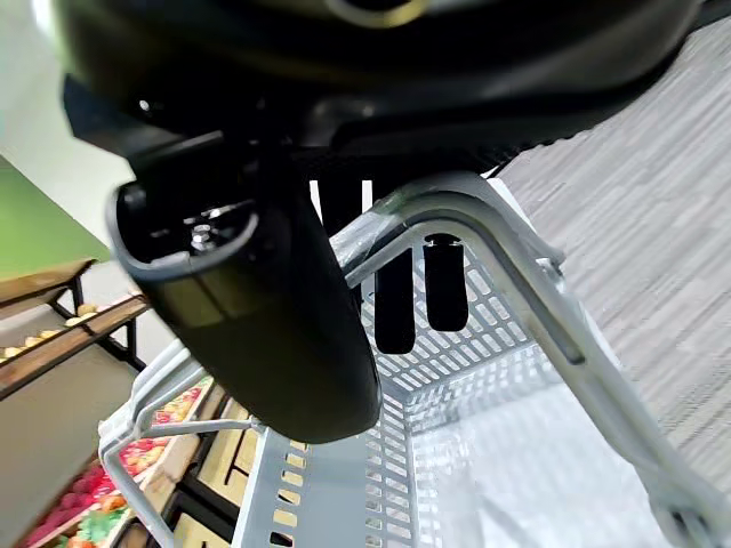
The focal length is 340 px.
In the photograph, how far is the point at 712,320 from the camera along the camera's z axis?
2.563 ft

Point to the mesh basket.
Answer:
(457,444)

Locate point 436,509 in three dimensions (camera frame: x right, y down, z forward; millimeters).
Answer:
(71, 219, 336)

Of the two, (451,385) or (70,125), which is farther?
(451,385)

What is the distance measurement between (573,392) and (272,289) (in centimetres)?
9.5

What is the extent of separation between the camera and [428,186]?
7.8cm

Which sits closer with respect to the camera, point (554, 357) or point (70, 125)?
point (70, 125)

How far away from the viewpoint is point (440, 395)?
1.269ft

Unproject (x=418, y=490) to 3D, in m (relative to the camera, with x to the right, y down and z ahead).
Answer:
(0.054, 0.205, 0.343)

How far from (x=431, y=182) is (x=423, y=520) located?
1.196 ft

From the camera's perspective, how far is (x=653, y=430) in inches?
3.69

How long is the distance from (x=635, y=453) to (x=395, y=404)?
0.296 m

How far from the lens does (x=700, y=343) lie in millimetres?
766

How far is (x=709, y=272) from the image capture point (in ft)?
2.827

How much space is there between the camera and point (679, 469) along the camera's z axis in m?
0.100

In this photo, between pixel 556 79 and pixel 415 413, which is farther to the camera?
pixel 415 413

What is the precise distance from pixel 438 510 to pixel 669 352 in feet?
2.638

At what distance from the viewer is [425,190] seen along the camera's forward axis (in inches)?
3.07
